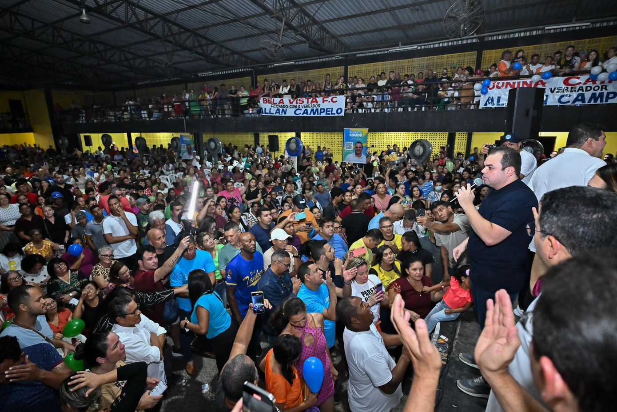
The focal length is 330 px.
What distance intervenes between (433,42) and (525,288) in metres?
13.3

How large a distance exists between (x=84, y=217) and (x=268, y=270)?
3692mm

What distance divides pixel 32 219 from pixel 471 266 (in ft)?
22.5

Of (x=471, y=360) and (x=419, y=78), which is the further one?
(x=419, y=78)

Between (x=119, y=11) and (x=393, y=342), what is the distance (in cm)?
1666

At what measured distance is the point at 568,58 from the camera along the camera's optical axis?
33.4ft

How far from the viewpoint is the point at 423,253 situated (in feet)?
12.8

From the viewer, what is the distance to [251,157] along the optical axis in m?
14.8

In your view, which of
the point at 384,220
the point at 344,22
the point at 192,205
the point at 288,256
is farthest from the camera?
the point at 344,22

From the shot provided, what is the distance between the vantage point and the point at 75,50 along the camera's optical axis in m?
16.9

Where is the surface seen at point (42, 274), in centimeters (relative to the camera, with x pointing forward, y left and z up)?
(409, 350, -90)

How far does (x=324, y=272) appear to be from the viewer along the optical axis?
149 inches

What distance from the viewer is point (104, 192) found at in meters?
6.87

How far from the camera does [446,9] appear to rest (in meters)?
11.2

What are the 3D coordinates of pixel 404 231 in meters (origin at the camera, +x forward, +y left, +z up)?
(4.79, -1.38, -0.37)

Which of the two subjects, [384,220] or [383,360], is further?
[384,220]

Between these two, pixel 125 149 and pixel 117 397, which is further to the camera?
pixel 125 149

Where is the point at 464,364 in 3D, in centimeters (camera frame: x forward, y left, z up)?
(266, -125, -128)

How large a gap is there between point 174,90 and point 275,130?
14396 mm

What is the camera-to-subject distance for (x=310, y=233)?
561cm

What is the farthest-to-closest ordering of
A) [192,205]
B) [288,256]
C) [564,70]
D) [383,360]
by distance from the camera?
[564,70]
[192,205]
[288,256]
[383,360]

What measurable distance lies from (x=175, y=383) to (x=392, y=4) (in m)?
12.6

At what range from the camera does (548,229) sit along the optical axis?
1.48m
